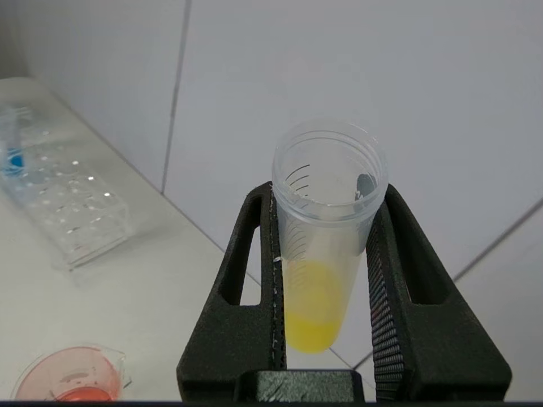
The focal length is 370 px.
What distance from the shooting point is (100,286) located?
1.583 ft

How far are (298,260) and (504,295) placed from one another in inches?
11.60

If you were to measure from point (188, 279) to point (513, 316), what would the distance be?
0.396m

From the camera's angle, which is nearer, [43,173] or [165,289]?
[165,289]

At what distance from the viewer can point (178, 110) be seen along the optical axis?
0.513m

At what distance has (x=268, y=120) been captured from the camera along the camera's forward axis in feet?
1.379

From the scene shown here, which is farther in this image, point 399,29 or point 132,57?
point 132,57

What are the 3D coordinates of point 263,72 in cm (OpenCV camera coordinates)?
(-0.8, -14.1, 39.7)

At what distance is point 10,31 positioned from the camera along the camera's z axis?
0.734 metres

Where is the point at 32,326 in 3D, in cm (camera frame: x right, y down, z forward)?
(-26.9, 13.9, 42.6)

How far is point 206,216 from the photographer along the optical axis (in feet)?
1.875

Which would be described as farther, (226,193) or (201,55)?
(226,193)

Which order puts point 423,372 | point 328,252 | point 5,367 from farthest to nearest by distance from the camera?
point 5,367 > point 328,252 > point 423,372

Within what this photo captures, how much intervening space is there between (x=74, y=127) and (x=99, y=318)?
15.05 inches

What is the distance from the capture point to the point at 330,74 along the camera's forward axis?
34.9 centimetres

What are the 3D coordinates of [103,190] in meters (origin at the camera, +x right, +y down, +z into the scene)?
(-0.262, -0.021, 0.589)

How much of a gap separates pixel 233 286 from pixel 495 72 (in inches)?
10.66

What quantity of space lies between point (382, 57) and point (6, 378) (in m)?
0.480

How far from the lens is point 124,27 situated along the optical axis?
0.514 meters

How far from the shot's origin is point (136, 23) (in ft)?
1.622

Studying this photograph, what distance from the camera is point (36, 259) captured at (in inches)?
19.04

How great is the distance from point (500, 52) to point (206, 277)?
1.441ft

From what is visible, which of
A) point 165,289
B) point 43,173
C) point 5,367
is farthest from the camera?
point 43,173
